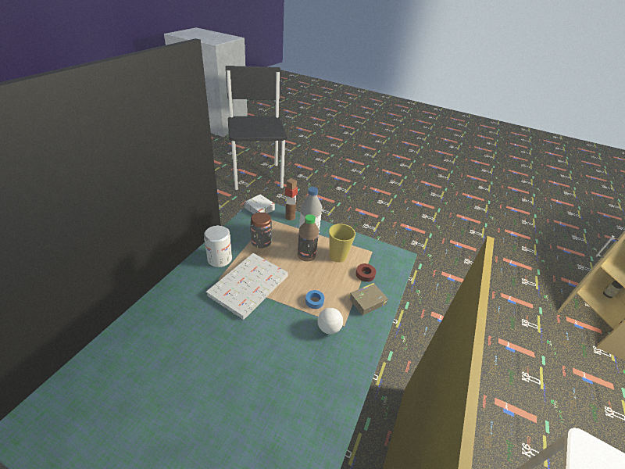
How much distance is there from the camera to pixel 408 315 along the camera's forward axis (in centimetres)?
202.9

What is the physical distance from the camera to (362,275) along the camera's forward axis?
1.06 meters

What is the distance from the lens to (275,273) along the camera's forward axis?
1.04 metres

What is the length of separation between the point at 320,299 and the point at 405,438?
0.61 metres

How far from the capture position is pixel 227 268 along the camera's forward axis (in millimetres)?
1058

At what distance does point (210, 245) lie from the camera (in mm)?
1000

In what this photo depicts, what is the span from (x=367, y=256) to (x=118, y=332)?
74.7 cm

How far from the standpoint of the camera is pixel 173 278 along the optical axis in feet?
3.32

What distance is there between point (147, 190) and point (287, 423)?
815 mm

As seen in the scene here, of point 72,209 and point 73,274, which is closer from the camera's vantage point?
point 72,209

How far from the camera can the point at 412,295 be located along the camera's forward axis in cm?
215.3

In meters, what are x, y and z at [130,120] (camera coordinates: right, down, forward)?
(-0.509, -0.318, 0.969)

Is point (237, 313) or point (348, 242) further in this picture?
point (348, 242)

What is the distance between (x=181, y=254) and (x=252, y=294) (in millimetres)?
561

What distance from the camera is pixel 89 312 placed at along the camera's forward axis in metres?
1.07

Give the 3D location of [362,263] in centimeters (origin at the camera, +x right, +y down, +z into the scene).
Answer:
(16.0, 9.3, 109.7)

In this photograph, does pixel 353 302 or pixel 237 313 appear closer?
pixel 237 313
